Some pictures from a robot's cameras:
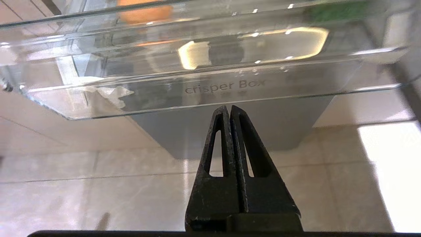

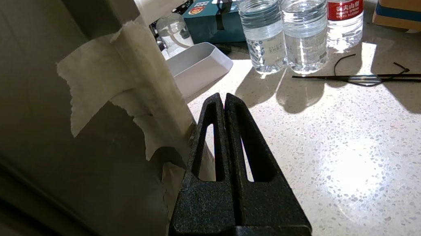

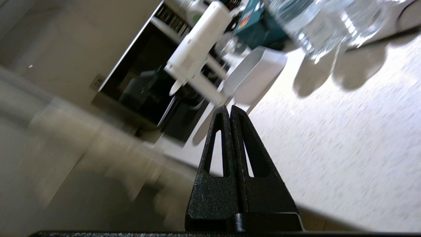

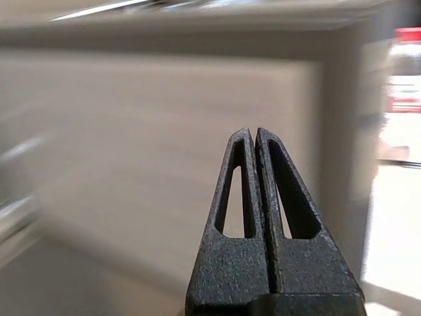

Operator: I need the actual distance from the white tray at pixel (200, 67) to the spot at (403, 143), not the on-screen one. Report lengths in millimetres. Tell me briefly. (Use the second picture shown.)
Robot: About 361 mm apart.
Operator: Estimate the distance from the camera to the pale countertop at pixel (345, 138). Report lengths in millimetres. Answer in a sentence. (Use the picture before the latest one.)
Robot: The pale countertop at pixel (345, 138) sits about 298 mm away.
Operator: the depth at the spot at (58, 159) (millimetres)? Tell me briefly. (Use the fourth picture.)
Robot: Close to 467 mm.
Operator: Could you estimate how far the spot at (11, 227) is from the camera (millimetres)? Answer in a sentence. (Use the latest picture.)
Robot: That's 652 mm.
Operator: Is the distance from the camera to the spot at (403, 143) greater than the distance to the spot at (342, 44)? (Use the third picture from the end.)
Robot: no
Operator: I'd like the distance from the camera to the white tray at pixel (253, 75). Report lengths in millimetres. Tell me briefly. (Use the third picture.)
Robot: Maybe 500 mm.
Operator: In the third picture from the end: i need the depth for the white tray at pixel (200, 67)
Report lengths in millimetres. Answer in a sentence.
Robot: The depth is 542 mm.
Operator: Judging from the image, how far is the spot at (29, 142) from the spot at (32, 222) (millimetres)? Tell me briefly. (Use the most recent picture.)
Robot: ~248 mm
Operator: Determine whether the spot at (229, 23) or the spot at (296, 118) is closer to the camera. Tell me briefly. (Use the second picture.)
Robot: the spot at (296, 118)
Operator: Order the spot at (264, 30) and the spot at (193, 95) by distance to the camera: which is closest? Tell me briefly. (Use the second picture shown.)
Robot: Should be the spot at (264, 30).
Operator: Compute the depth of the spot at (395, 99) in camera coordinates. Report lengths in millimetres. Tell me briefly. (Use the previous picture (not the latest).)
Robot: Depth: 275 mm.
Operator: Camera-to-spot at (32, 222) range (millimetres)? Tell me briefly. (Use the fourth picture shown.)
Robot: Close to 666 mm.
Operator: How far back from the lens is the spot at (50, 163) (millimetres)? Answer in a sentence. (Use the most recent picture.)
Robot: I'd estimate 490 mm.
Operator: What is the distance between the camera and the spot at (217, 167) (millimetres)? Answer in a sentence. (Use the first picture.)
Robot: The spot at (217, 167) sits about 1055 mm away.
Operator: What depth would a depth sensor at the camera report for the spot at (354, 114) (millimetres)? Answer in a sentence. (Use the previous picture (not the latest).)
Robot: It's roughly 308 mm from the lens.
